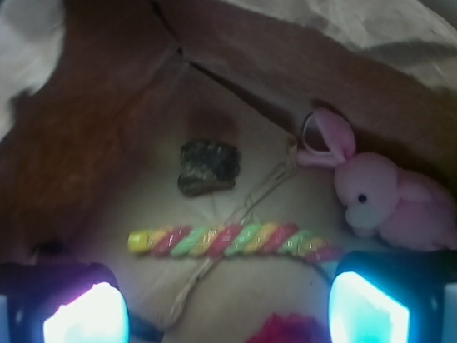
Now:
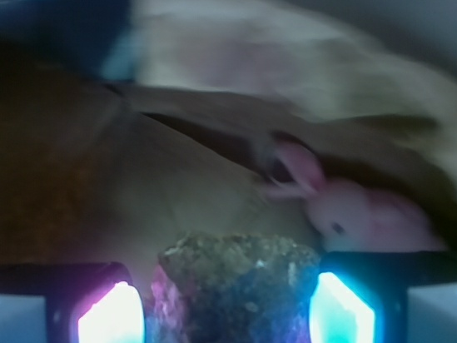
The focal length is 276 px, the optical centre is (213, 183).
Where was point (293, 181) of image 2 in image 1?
[326, 150]
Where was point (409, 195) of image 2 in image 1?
[441, 180]
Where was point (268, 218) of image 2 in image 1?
[296, 184]
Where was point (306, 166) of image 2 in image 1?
[342, 135]
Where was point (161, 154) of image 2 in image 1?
[205, 108]
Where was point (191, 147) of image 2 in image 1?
[235, 106]
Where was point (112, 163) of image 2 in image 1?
[161, 110]
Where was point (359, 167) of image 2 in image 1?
[394, 144]
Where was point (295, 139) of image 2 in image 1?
[335, 108]
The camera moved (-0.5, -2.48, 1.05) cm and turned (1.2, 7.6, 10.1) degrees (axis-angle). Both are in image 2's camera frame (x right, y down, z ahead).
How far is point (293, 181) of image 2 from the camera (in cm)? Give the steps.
Match in image 1: (326, 150)
Lens distortion: small
Without the rotation = (326, 150) rotated by (-1.2, -7.6, -10.1) degrees = (279, 142)
Shift in y = 142 - 181 = -39 px
Pixels from centre = 142 - 183 = -41 px
Depth = (focal length * move down - pixels from centre * move ahead) / shift = (276 * (-2.48) - (-41) * 1.05) / (-39) = (-684.48 - (-43.05)) / (-39) = -641.43 / (-39) = 16.4 cm
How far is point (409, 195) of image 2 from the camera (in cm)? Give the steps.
Match in image 1: (441, 180)
Lens distortion: too large to triangulate
Depth by eye ~ 14.4 cm
